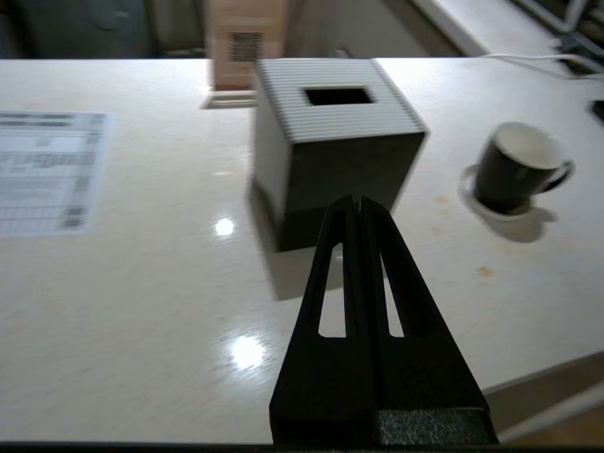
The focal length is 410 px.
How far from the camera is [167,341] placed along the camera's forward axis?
0.377 m

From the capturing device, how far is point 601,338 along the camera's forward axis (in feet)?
1.409

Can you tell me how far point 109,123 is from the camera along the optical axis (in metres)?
0.570

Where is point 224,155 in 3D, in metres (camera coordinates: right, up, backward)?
(-0.104, 0.097, -0.557)

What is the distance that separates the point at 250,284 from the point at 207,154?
0.213m

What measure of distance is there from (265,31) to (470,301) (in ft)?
1.489

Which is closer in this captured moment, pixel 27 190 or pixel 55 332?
pixel 55 332

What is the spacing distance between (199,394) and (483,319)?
0.995 ft

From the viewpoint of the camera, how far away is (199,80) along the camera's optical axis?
666 mm

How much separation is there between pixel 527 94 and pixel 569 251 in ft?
1.290

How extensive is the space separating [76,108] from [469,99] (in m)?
0.646

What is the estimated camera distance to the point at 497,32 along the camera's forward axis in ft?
3.070

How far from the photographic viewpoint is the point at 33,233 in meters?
0.437

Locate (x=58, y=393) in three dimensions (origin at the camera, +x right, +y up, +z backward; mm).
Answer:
(-199, -137, -335)

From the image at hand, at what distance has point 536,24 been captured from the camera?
0.983m

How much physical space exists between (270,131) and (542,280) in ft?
1.208

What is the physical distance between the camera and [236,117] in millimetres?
613

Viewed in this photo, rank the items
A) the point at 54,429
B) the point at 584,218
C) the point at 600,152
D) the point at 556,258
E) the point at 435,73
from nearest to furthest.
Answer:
the point at 54,429
the point at 556,258
the point at 584,218
the point at 600,152
the point at 435,73

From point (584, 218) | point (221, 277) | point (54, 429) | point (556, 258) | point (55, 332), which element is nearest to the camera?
point (54, 429)

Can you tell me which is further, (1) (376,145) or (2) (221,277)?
(2) (221,277)

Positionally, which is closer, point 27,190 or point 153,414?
point 153,414

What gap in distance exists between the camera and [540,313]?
0.445 metres

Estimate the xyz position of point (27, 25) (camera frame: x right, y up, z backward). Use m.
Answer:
(-0.945, 0.695, -1.433)
